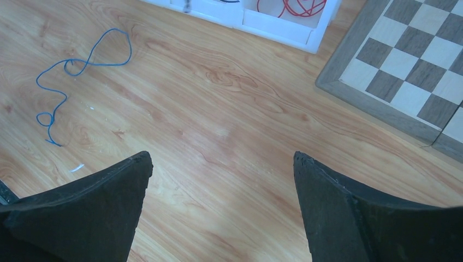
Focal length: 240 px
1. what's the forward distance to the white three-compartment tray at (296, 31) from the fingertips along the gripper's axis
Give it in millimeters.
200 mm
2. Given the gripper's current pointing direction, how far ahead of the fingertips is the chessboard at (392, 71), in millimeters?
147 mm
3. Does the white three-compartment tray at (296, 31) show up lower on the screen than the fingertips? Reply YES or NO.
NO
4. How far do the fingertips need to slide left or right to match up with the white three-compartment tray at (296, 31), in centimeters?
Right: 9.0 cm
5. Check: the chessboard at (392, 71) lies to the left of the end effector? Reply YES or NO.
NO
